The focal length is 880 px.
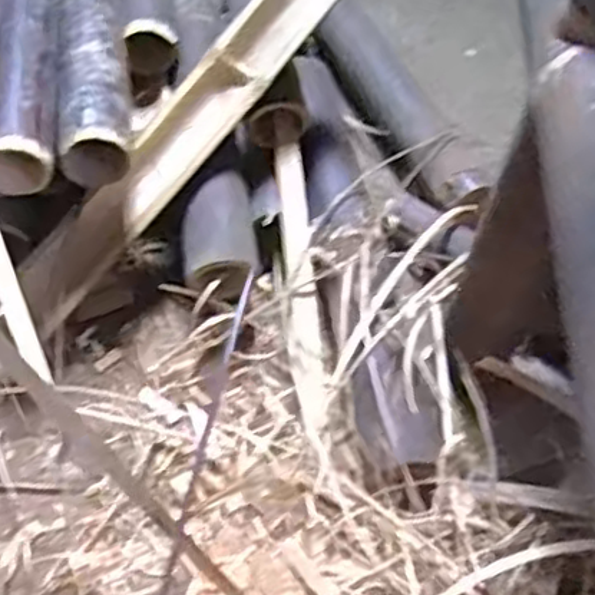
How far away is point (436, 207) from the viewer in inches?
33.33

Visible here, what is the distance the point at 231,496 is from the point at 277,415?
0.259ft

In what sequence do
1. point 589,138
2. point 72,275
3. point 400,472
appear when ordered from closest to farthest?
point 589,138 < point 400,472 < point 72,275

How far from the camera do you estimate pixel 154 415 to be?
74.6 cm

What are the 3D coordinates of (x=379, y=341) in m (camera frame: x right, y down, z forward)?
(0.065, 0.035, 0.716)

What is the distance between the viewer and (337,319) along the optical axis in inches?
30.11

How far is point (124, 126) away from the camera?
2.330 feet

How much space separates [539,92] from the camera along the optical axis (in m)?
0.508

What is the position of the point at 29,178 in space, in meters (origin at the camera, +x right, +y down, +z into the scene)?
(-0.207, -0.092, 0.662)

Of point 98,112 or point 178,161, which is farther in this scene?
point 178,161

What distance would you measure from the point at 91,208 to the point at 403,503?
0.371 meters

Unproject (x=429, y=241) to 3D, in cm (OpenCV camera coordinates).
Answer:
(11.7, -5.0, 79.7)

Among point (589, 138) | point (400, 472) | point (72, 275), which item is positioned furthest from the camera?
point (72, 275)

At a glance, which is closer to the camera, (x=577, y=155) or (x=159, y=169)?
(x=577, y=155)

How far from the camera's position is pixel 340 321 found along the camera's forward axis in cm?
75.6

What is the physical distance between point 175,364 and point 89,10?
32.9cm

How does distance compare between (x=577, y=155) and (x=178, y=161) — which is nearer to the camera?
(x=577, y=155)

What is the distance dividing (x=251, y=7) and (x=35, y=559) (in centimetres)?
50.9

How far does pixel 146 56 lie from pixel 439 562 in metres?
0.533

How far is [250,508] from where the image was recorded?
718 mm

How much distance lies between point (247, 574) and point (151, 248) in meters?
0.339

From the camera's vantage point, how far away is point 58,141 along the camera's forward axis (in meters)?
0.698

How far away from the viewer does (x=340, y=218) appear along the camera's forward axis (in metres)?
0.803
